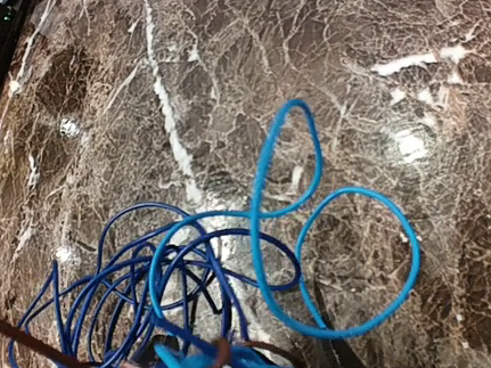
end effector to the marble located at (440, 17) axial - 0.089 m
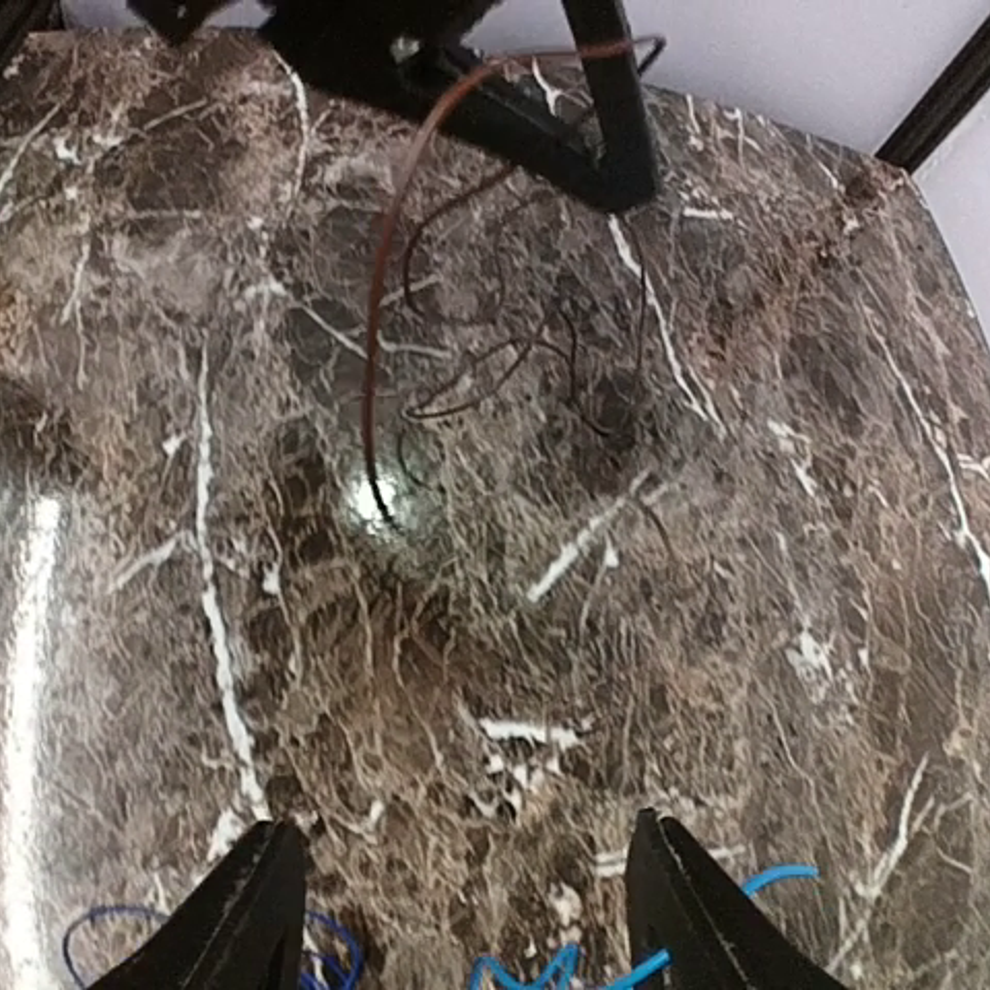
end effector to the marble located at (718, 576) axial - 0.196 m
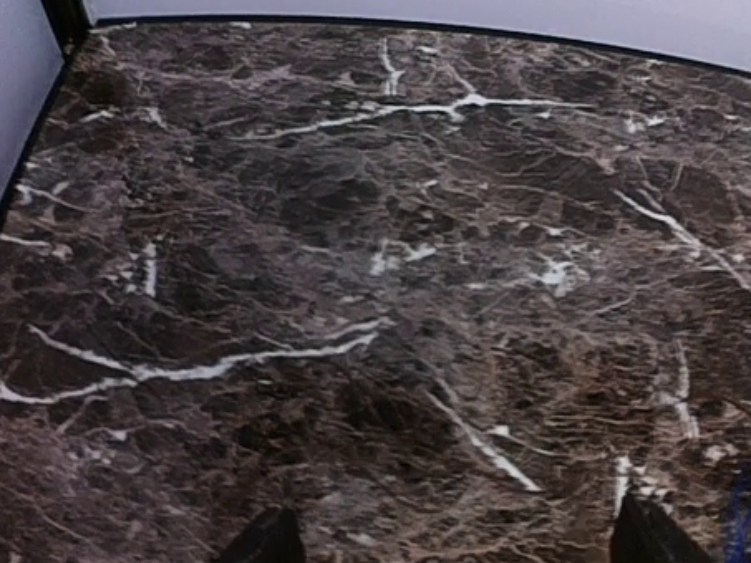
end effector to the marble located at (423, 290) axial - 0.246 m
